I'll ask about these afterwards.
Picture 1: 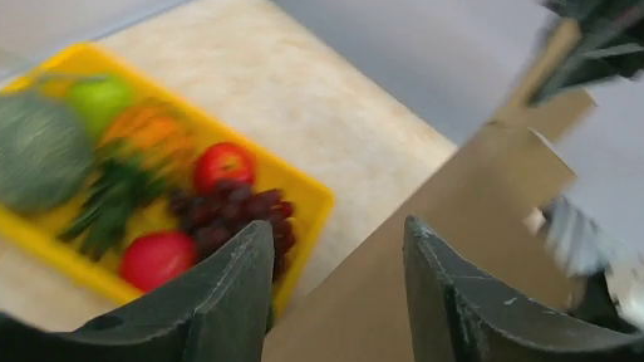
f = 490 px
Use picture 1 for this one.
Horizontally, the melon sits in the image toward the left.
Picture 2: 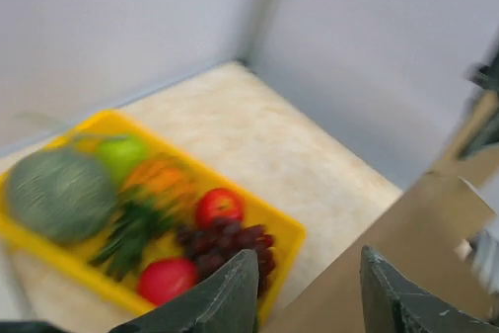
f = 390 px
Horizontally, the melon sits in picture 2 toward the left.
